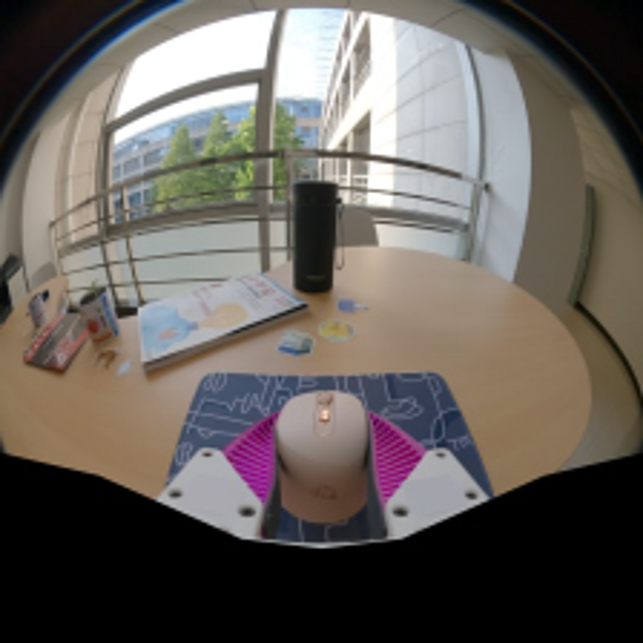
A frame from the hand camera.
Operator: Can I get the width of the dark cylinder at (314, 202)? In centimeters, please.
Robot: 7.3 cm.
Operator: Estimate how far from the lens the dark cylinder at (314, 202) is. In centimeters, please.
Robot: 40.3 cm.
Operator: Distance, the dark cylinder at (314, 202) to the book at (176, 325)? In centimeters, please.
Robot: 31.2 cm.
